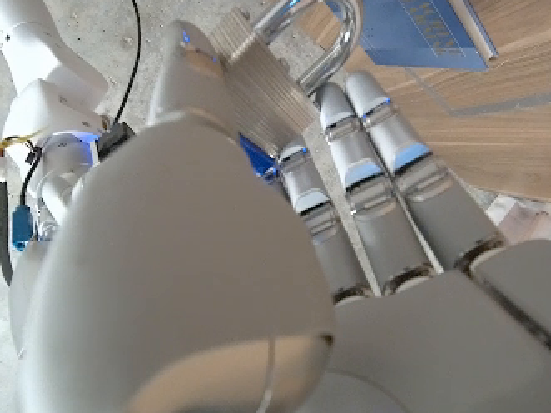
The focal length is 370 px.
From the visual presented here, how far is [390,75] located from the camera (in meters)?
0.707

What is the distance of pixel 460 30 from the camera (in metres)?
0.427

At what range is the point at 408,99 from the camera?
2.402ft

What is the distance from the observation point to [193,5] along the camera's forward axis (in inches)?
31.94

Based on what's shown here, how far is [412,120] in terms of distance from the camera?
0.818 meters

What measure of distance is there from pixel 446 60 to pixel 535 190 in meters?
0.359

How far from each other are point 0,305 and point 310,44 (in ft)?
2.905

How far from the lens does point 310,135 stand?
2.848 feet

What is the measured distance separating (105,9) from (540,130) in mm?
837

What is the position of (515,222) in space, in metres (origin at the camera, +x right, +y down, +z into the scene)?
(0.518, 0.032, 0.765)

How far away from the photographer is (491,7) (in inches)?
15.44

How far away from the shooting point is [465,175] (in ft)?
2.858

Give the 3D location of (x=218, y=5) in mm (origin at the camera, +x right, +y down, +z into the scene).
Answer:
(-120, -401, 815)

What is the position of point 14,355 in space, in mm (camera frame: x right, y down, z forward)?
(-598, 316, 893)

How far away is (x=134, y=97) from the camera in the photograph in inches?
32.48
